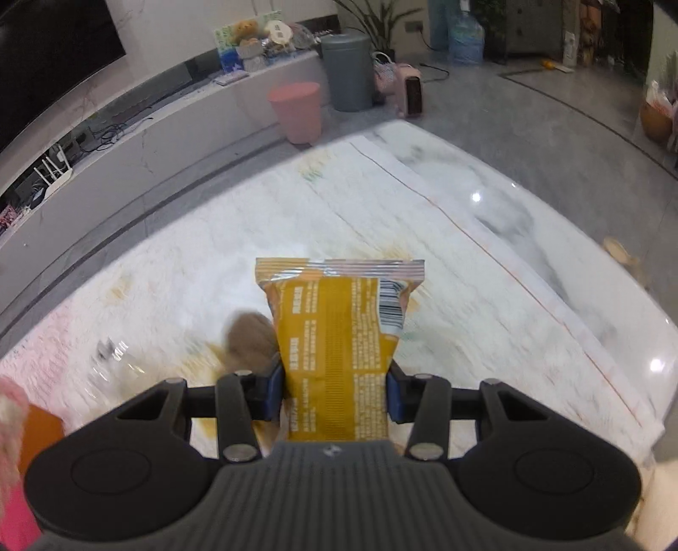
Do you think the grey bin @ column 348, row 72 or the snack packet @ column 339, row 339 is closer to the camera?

The snack packet.

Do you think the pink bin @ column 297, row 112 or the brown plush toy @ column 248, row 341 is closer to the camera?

The brown plush toy.

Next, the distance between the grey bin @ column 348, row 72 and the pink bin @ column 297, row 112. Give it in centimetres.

Around 38.1 cm.

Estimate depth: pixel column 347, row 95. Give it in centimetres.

Around 134.7 cm.

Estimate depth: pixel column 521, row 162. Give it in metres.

Around 1.001 m.

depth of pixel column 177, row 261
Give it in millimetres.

Around 364 mm.

